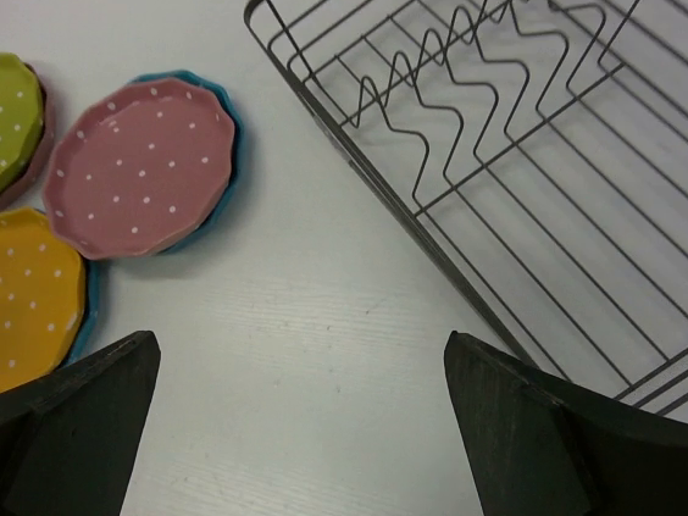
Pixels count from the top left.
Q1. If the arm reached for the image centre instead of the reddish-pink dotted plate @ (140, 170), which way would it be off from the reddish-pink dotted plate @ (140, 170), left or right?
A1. Right.

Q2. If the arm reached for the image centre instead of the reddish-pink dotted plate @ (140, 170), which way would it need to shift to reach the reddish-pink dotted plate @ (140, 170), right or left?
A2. Left.

